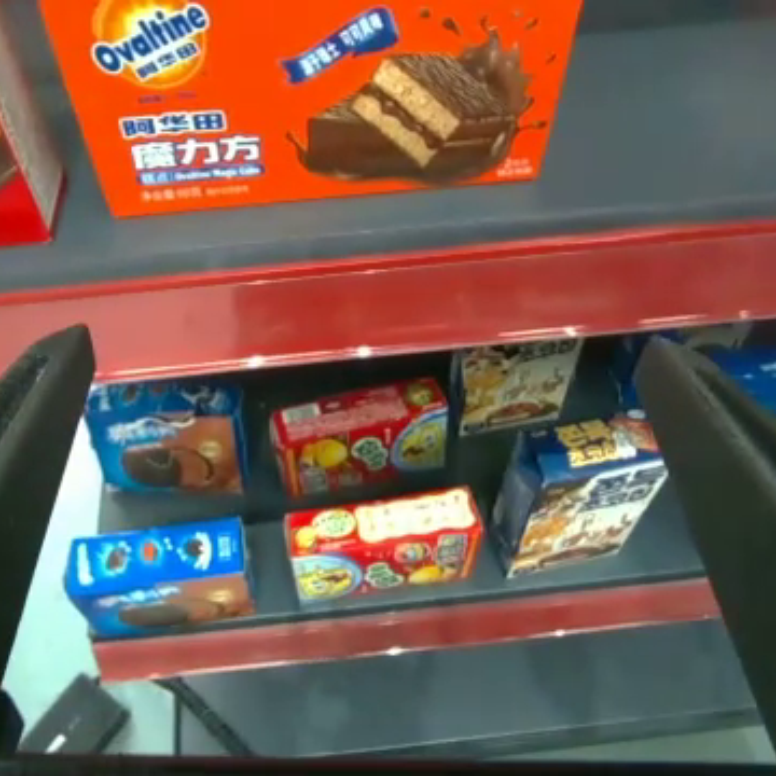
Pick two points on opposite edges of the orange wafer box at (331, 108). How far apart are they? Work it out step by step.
Physical size ≈ 18.7 cm
Opposite edges: (76, 108), (555, 108)
Apparent size = 555 − 76 = 479 px
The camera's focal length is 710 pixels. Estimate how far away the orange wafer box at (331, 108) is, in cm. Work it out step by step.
Depth = focal length × physical size / apparent size = 710 × 18.7 / 479 = 27.7 cm
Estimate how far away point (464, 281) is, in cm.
30.2
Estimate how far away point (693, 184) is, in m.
0.31
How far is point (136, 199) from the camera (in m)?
0.30
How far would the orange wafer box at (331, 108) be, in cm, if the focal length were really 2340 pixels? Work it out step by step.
Depth = focal length × physical size / apparent size = 2340 × 18.7 / 479 = 91.4 cm
